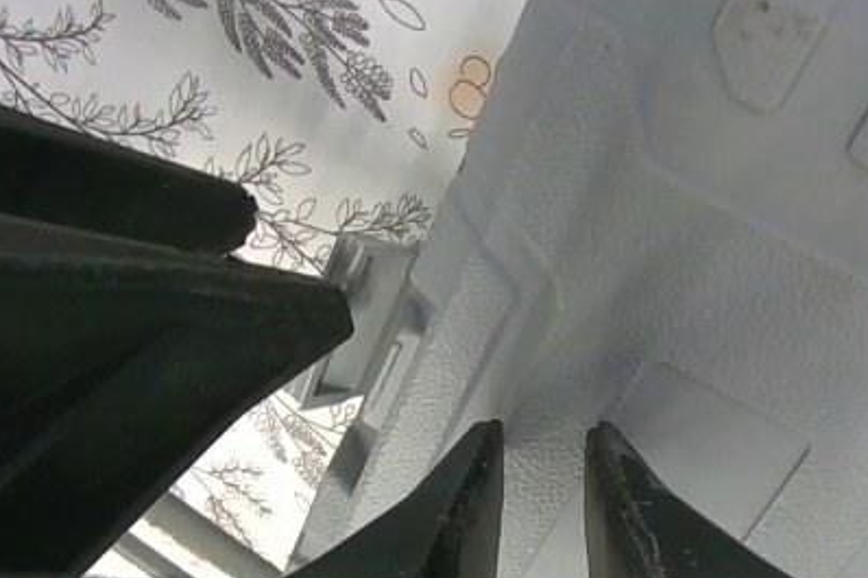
How far do I shift left or right to line up with the grey hinged plastic case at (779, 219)? Give it in cm.

Just about 3.6 cm right.

What distance along the pointing axis separates the jaws from the grey hinged plastic case? Give it in cm.

That'd be 1.5 cm.

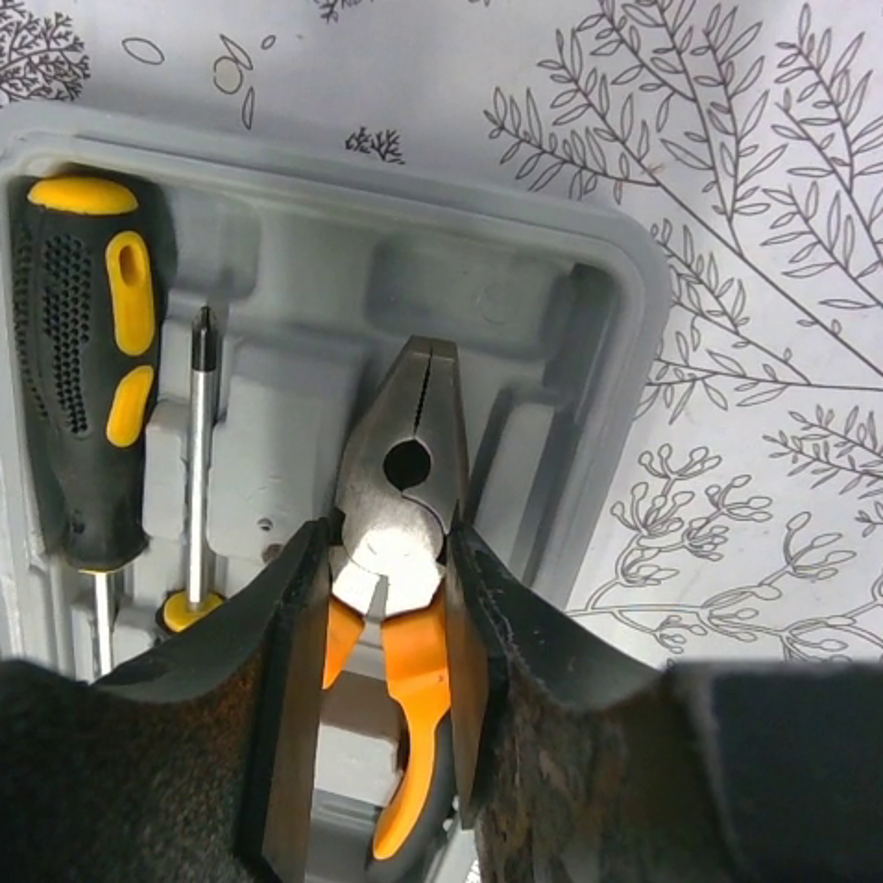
How far do I shift left or right to line up with the orange-handled pliers? Give it in cm.

Just about 0.3 cm right.

What distance along the pointing axis separates the jaws from the black-and-yellow screwdriver? Give it in cm.

That'd be 2.4 cm.

